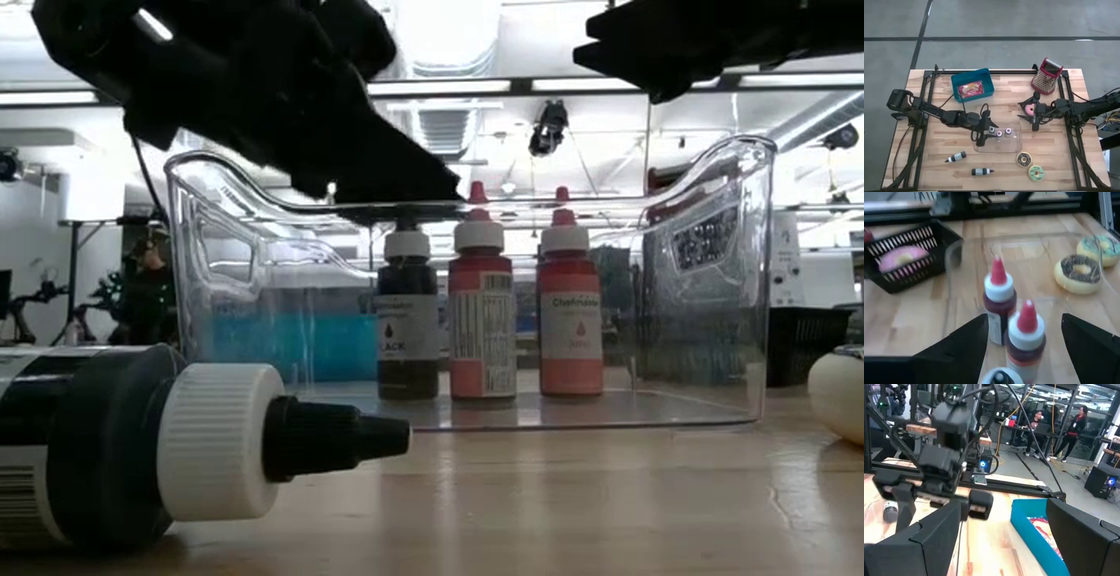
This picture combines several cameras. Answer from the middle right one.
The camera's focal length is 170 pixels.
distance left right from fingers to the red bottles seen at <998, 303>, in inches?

0.9 inches left

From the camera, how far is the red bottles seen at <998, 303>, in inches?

roughly 6.4 inches

